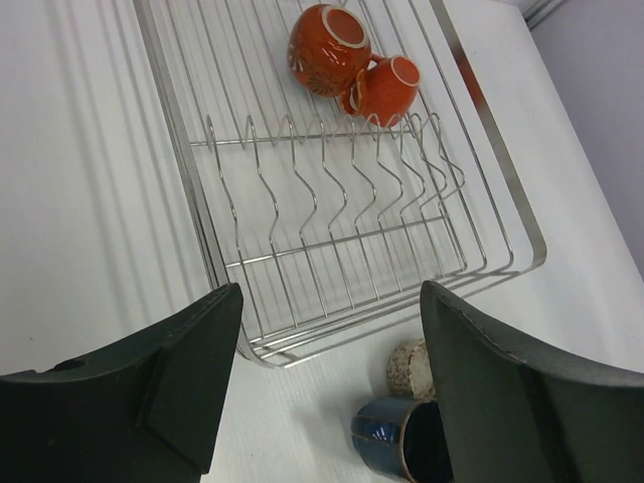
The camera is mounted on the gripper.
**From this vantage point, how far off is the spot at (399,306)? Tell me briefly.**
15.9 inches.

**Is the spot at (293,378) more than 8 inches from where the picture was taken? Reply YES or NO.**
YES

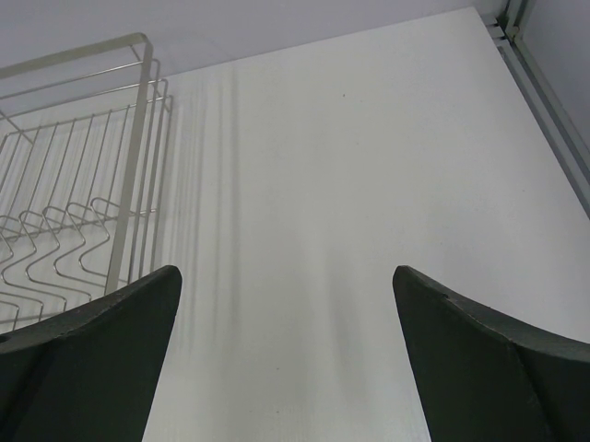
**From this vantage point, how far off is the spot at (269,205)? Tell me briefly.**
16.6 inches.

**Is the spot at (191,91) more than 10 inches from where the picture was taken? Reply YES or NO.**
YES

